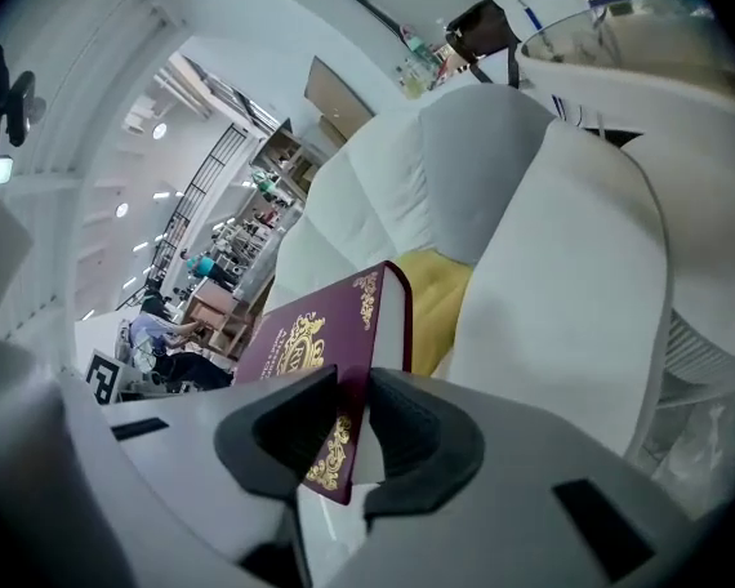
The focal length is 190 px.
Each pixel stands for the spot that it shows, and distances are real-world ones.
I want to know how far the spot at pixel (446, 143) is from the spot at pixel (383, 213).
9 inches

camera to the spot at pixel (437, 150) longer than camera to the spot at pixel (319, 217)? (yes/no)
No

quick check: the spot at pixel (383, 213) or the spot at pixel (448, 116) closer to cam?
The spot at pixel (448, 116)

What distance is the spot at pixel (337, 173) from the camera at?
20 inches

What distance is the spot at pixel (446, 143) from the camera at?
11 inches

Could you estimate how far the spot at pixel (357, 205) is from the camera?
20 inches

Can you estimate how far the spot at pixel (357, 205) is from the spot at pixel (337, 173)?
5 inches

